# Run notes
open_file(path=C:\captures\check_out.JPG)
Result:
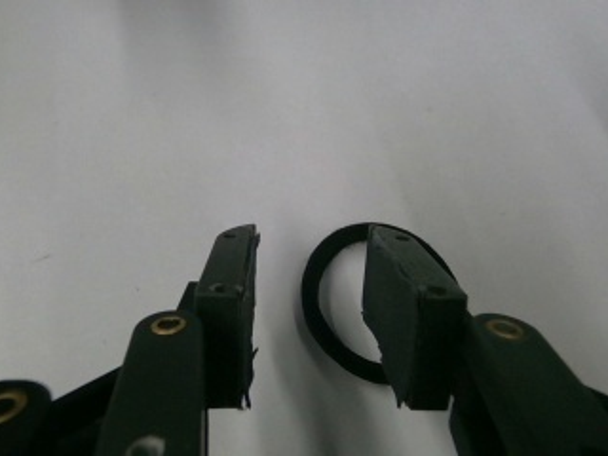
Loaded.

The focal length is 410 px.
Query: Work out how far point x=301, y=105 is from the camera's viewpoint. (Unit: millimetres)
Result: 154 millimetres
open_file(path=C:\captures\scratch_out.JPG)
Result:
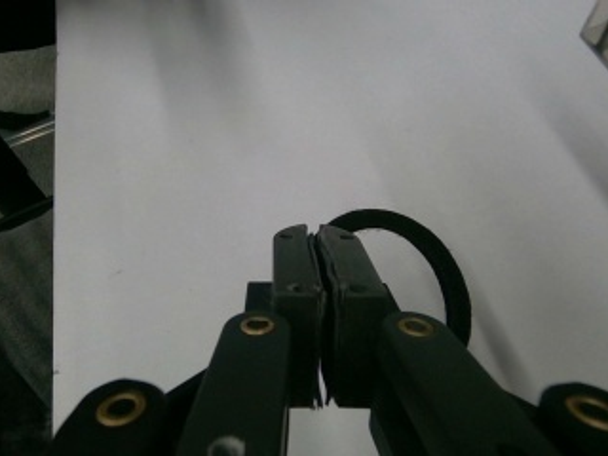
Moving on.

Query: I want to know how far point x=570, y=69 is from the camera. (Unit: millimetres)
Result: 187 millimetres
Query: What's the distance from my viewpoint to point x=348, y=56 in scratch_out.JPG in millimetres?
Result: 213 millimetres
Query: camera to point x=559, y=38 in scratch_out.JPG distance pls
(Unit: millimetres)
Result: 196 millimetres
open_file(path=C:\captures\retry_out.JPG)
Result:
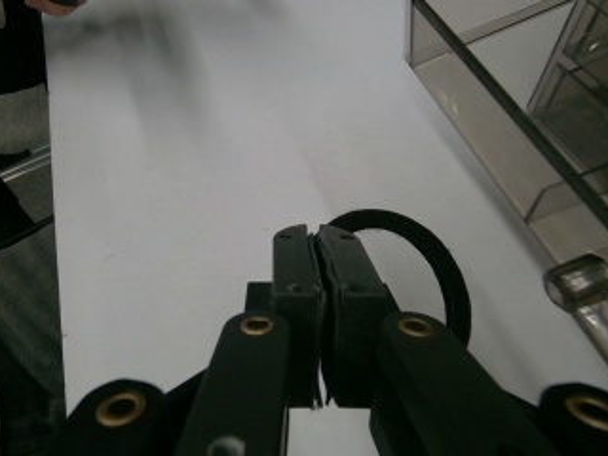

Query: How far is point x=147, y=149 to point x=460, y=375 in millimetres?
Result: 246 millimetres
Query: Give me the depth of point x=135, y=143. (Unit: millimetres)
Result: 264 millimetres
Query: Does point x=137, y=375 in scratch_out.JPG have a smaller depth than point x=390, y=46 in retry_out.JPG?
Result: yes
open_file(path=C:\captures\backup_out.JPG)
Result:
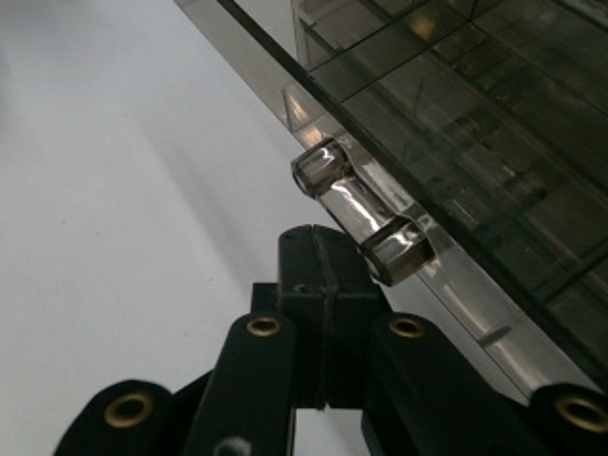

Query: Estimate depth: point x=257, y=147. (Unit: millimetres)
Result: 207 millimetres
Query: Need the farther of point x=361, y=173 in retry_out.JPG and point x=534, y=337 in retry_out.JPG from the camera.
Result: point x=361, y=173 in retry_out.JPG
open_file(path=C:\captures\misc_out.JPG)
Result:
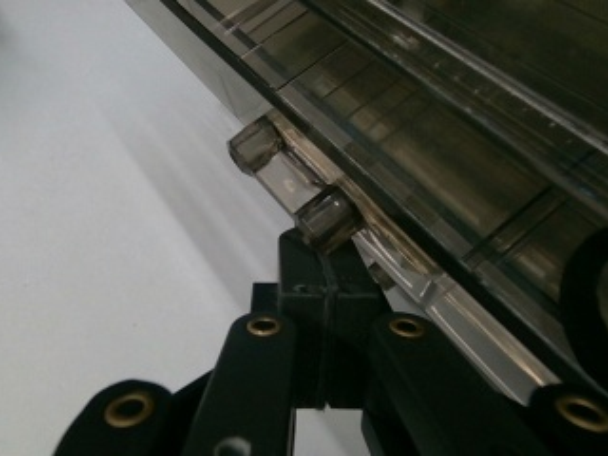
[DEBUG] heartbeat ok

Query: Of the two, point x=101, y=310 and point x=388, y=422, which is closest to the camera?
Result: point x=388, y=422
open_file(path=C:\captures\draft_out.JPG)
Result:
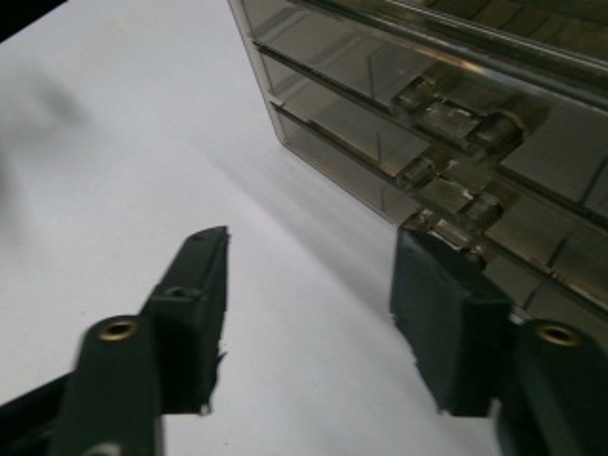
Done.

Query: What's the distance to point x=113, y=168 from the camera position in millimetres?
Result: 278 millimetres
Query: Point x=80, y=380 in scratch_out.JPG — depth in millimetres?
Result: 158 millimetres
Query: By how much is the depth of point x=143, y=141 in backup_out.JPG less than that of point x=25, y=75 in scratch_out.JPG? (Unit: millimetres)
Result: 1160 millimetres
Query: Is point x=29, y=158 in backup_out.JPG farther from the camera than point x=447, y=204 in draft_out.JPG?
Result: yes
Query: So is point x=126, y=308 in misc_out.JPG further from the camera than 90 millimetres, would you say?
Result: yes
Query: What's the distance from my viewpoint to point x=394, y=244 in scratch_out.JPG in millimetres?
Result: 163 millimetres
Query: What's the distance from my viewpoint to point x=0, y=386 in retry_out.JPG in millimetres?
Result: 290 millimetres
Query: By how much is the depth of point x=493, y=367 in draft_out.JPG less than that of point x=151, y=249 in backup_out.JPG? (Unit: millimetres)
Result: 114 millimetres
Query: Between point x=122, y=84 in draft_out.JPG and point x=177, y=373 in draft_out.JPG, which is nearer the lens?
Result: point x=177, y=373 in draft_out.JPG
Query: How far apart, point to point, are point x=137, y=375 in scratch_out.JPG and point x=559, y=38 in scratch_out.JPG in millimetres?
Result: 233 millimetres
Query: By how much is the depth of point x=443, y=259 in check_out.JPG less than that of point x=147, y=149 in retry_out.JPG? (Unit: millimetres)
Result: 131 millimetres
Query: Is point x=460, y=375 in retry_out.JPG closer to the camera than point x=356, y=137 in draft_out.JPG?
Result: yes
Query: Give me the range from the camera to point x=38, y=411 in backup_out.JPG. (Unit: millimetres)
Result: 163 millimetres
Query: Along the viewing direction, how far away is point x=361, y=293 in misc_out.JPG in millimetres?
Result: 75 millimetres
